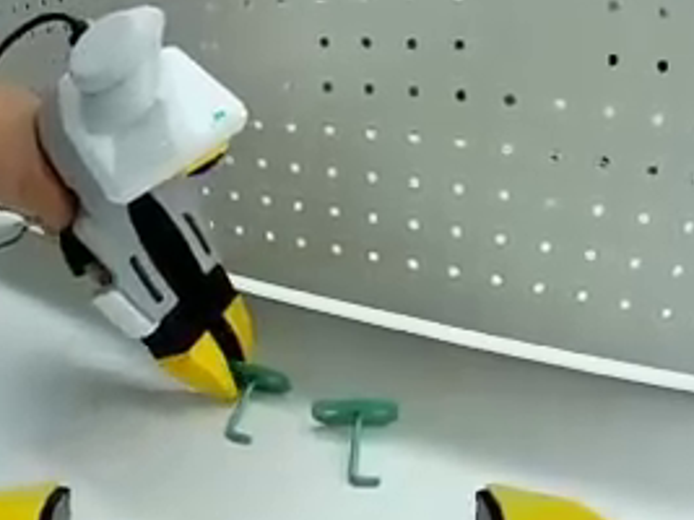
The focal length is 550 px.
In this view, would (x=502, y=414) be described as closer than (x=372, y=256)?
Yes

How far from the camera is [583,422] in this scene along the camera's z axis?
0.273 meters

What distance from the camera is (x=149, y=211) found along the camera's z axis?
0.879 ft

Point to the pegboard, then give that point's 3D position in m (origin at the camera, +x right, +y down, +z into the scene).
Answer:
(570, 40), at (0.111, -0.103, 0.235)

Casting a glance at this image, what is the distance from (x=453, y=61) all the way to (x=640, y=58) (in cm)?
9.7

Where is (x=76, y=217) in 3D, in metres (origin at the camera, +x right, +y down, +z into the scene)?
(-0.123, -0.019, 0.230)

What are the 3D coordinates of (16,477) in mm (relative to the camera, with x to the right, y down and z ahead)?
(-170, 119, 237)

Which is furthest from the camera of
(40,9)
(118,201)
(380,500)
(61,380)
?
(40,9)

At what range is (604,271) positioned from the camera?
0.280 meters

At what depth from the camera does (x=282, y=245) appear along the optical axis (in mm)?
373

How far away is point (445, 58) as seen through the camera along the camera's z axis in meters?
0.267

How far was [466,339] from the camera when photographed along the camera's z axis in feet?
1.112

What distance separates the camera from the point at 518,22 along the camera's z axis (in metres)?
0.242

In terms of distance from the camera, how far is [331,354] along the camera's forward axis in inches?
13.31

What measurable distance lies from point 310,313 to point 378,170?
0.116 m

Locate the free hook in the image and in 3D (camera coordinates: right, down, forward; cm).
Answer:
(354, 425), at (0.5, 8.3, 27.1)

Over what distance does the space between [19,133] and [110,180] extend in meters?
0.053

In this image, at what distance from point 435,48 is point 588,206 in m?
0.114

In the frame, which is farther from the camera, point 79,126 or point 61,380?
point 61,380
